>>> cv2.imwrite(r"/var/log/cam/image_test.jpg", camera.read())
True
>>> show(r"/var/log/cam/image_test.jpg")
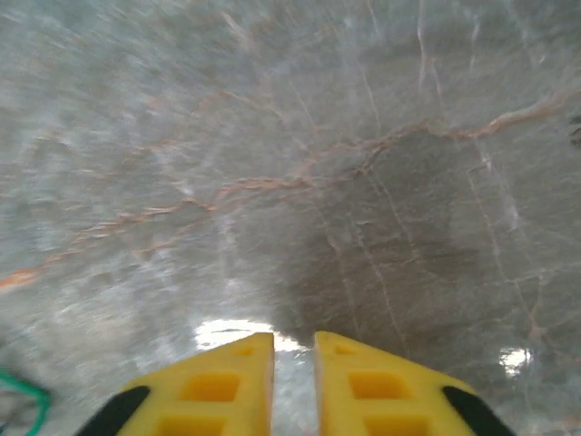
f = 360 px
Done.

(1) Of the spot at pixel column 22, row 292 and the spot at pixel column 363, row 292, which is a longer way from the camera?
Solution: the spot at pixel column 22, row 292
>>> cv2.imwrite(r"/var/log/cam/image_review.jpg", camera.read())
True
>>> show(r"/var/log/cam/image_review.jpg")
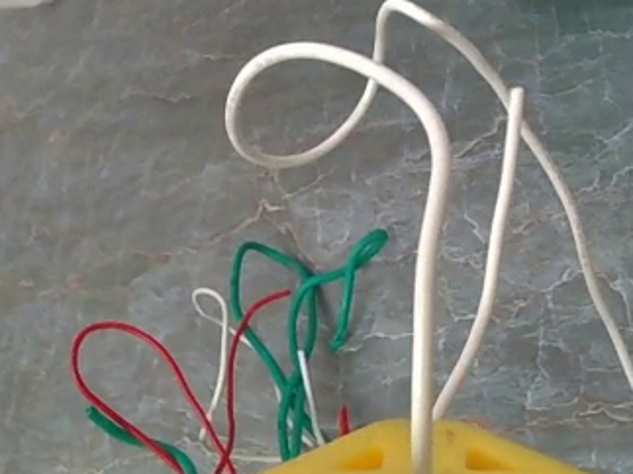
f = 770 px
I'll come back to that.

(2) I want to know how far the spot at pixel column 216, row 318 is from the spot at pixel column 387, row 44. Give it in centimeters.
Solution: roughly 12.3 cm
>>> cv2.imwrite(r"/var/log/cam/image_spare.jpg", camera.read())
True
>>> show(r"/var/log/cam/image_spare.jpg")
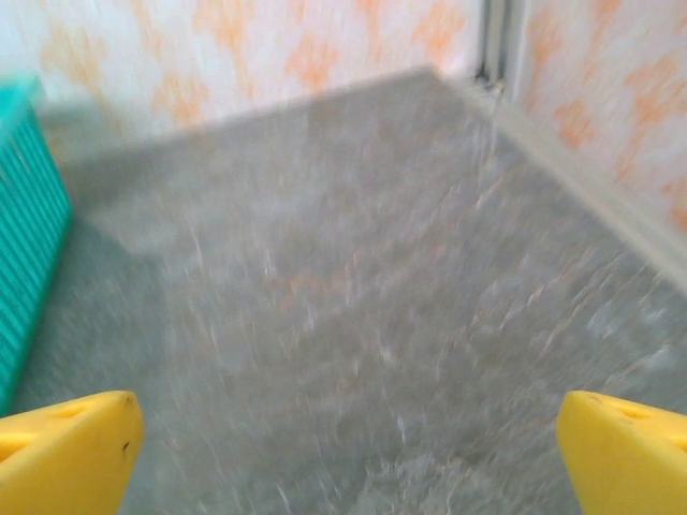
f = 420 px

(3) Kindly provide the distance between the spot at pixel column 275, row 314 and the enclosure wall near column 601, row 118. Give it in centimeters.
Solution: roughly 33.1 cm
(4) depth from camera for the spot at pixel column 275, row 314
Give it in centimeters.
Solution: roughly 26.1 cm
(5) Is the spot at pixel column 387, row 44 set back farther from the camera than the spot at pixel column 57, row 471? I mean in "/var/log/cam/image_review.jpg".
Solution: no
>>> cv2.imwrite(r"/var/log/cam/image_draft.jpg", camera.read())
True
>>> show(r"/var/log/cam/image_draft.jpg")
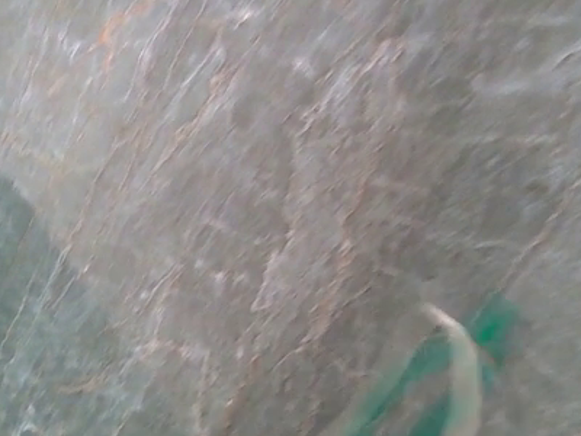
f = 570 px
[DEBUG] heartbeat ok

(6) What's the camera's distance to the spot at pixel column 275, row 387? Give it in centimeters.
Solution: roughly 16.7 cm
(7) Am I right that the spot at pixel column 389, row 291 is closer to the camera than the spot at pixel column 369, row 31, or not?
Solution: yes
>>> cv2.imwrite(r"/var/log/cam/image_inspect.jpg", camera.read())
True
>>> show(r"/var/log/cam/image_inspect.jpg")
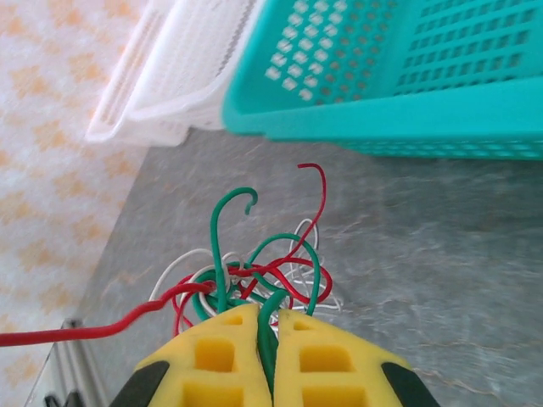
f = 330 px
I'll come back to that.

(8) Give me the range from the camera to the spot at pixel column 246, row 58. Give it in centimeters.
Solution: roughly 21.0 cm
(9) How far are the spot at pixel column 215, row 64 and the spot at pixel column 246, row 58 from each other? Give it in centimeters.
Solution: roughly 27.8 cm
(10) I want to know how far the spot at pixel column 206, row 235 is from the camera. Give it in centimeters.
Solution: roughly 37.5 cm
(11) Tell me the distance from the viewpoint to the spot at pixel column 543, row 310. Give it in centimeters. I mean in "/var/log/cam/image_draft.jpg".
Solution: roughly 14.0 cm
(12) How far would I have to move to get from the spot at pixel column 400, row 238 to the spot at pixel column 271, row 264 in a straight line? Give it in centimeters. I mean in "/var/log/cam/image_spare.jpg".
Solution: roughly 9.2 cm
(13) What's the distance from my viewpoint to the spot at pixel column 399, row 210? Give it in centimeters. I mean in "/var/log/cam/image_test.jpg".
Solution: roughly 9.3 cm
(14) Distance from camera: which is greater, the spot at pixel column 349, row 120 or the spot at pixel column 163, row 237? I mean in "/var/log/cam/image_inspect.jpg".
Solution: the spot at pixel column 163, row 237
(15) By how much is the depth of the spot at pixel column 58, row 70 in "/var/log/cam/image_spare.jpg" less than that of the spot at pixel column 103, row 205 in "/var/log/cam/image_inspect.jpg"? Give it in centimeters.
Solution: 27.9 cm
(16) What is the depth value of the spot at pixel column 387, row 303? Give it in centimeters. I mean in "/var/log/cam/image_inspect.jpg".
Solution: roughly 19.7 cm
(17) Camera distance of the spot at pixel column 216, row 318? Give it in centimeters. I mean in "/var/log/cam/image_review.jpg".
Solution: roughly 30.4 cm
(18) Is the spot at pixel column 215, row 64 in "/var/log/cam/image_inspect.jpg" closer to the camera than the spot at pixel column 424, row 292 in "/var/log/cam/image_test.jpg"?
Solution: no
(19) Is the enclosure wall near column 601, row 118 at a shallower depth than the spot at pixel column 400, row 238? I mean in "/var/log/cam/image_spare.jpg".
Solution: no
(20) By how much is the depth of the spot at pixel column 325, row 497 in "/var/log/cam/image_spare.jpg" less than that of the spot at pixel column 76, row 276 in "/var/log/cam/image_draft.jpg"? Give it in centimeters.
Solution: 4.0 cm
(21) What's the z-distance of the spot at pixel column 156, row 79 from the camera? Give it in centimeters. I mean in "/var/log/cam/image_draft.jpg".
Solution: roughly 23.8 cm
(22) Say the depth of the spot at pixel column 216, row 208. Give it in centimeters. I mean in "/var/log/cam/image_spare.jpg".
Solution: roughly 34.7 cm
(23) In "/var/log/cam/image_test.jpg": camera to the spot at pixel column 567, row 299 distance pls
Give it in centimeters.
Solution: roughly 8.5 cm
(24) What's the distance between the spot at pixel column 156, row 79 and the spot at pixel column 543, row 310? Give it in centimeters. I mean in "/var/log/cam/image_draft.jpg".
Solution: roughly 17.3 cm
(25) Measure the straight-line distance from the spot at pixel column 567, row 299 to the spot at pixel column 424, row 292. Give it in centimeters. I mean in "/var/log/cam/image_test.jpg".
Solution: roughly 3.3 cm
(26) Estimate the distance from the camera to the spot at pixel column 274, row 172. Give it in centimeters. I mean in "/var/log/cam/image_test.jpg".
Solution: roughly 10.0 cm
